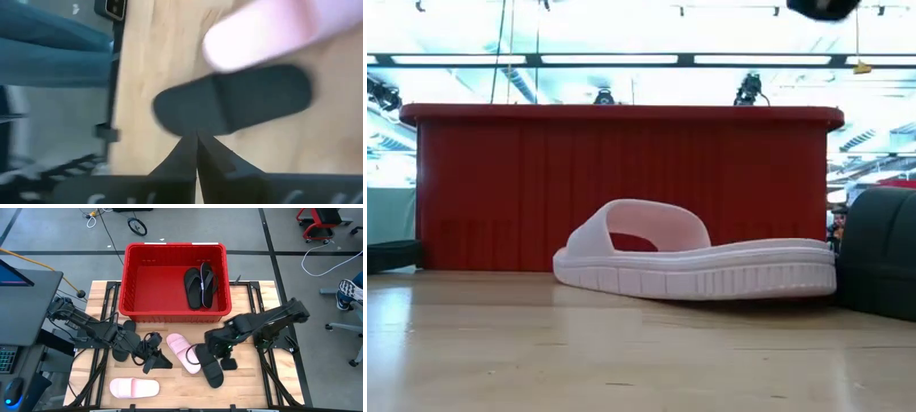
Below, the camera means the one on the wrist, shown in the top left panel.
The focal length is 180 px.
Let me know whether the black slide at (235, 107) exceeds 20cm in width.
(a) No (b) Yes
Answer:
a
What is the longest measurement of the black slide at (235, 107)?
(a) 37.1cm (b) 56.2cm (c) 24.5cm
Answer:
c
